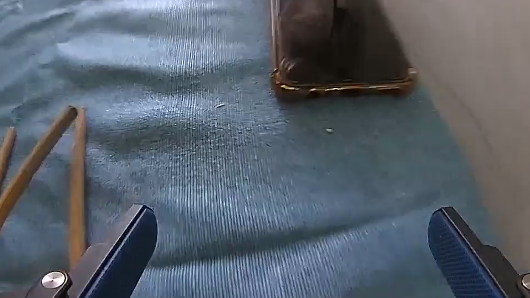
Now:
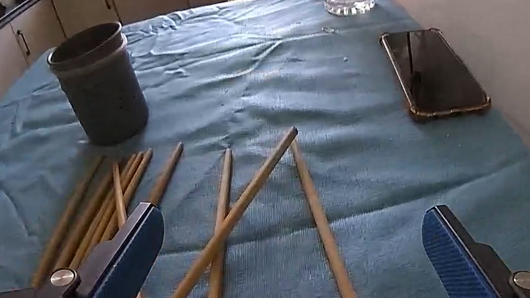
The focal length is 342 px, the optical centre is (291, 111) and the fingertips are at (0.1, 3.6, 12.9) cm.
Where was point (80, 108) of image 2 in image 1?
out of view
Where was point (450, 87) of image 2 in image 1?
[354, 46]
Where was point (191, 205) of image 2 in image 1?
out of view
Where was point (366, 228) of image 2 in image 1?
out of view
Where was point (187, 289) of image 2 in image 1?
out of view
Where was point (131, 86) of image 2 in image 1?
out of view
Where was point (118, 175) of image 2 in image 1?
out of view
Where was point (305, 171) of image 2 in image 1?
[79, 175]
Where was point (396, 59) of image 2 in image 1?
out of view
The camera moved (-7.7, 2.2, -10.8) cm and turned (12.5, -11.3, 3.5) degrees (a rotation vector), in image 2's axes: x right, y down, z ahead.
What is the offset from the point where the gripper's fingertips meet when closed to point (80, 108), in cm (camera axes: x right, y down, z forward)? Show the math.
Same point in image 1: out of view, so can't triangulate
Depth by eye ≈ 27.9 cm
Right of the camera ≈ -20.0 cm
Down from the camera ≈ -0.3 cm
Offset = (right, down, depth) - fingertips = (-20.0, -0.3, 27.9) - (0.1, 3.6, 12.9) = (-20.1, -3.9, 15.0) cm
Would the fingertips close on that exact spot? no
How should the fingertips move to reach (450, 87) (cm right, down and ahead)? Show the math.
Same point in image 1: (354, 46)
Lens distortion: too large to triangulate
Depth by eye ≈ 29.6 cm
Right of the camera ≈ 15.0 cm
Down from the camera ≈ -2.3 cm
Offset = (right, down, depth) - fingertips = (15.0, -2.3, 29.6) - (0.1, 3.6, 12.9) = (14.9, -5.9, 16.7) cm
Would the fingertips close on that exact spot? no
